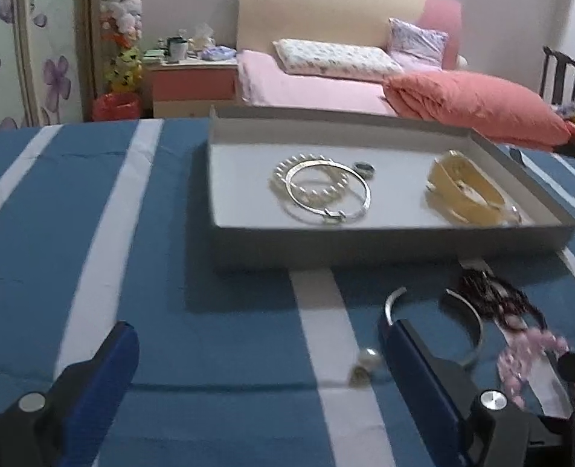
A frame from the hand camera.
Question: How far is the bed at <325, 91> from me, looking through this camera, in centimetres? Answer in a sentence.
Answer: The camera sees the bed at <325, 91> at a depth of 155.4 cm.

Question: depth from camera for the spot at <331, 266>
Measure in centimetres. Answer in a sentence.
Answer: The camera is separated from the spot at <331, 266> by 23.7 cm.

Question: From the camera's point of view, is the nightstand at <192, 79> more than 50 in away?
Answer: Yes.

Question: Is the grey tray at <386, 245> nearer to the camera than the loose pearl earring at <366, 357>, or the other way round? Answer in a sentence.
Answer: Of the grey tray at <386, 245> and the loose pearl earring at <366, 357>, the one nearer the lens is the loose pearl earring.

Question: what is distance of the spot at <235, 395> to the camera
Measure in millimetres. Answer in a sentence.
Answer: The spot at <235, 395> is at a depth of 162 mm.

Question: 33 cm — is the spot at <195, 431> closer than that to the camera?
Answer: Yes.

